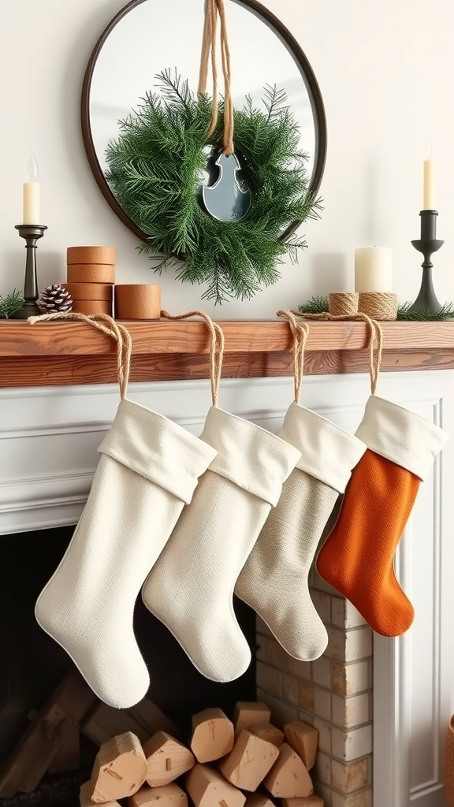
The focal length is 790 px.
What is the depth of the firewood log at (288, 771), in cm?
165.3
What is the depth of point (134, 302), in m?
1.259
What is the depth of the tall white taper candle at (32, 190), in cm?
116.7
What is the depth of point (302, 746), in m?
1.671
